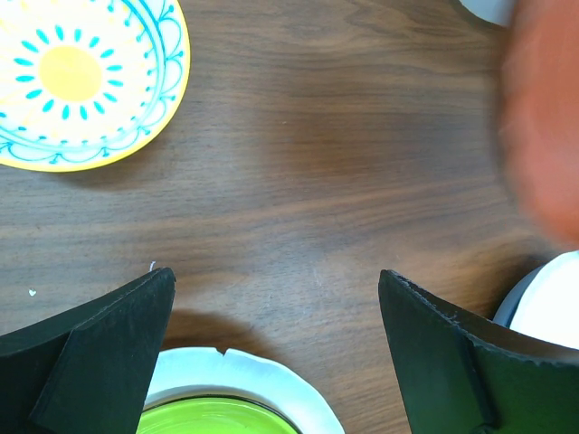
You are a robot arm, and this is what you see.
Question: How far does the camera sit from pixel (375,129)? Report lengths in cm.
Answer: 27.4

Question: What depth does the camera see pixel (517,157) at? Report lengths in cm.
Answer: 32.7

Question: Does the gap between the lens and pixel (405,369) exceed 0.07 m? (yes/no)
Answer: Yes

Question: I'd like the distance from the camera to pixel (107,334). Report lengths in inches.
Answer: 3.7

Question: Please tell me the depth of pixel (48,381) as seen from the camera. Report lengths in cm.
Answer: 7.2

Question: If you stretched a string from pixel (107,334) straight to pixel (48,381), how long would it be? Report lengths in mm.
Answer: 22

